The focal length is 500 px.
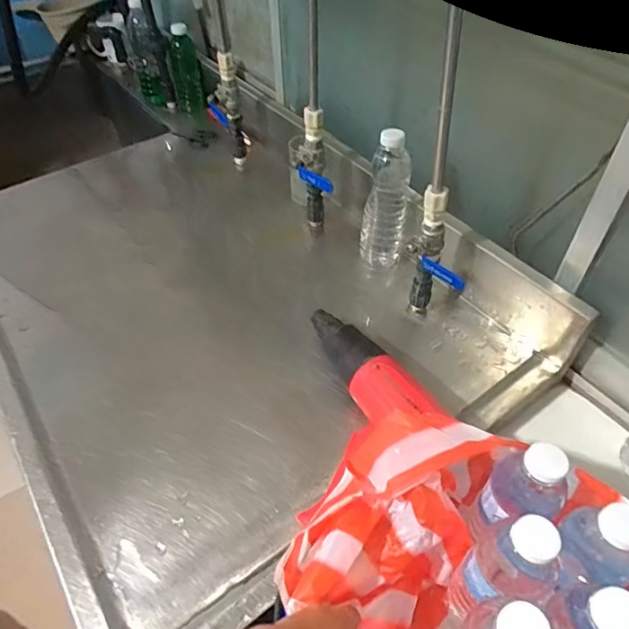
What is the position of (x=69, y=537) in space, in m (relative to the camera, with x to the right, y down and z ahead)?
(-0.250, 0.228, 0.510)

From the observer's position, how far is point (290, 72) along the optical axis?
3.284ft

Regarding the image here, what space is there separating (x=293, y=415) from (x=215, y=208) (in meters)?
0.568

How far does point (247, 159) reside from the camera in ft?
3.410

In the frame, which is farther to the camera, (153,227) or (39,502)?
(153,227)

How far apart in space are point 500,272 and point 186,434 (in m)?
0.460

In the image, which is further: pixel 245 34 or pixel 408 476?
pixel 245 34

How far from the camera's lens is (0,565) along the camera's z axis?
1525 millimetres

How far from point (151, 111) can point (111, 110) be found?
0.918 feet

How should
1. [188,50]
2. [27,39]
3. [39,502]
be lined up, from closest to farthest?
[39,502] < [188,50] < [27,39]

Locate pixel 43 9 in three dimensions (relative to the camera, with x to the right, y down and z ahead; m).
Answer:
(-0.778, -0.876, 1.435)

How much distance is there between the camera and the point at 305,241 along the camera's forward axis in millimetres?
957

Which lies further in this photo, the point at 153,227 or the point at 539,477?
the point at 153,227

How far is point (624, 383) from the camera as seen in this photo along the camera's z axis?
2.032 ft

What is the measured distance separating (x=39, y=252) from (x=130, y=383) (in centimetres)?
55.1

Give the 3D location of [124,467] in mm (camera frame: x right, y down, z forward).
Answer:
(-225, 181, 592)

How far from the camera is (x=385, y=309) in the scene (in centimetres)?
82.2

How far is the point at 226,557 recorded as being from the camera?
508mm

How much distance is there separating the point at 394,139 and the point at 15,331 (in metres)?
0.596

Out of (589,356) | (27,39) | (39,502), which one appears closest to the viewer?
(39,502)

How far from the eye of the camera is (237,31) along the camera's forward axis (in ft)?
3.873

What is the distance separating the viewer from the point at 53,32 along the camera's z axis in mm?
1532

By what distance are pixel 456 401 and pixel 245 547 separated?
0.299m
